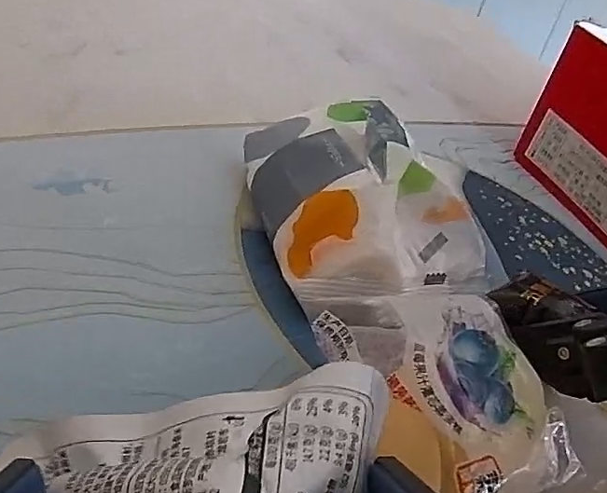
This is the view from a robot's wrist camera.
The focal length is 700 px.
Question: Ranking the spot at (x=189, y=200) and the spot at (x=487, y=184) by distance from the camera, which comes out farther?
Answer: the spot at (x=487, y=184)

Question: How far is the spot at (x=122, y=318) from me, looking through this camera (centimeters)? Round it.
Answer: 24 cm

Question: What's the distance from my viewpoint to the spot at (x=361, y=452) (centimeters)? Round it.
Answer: 14 cm

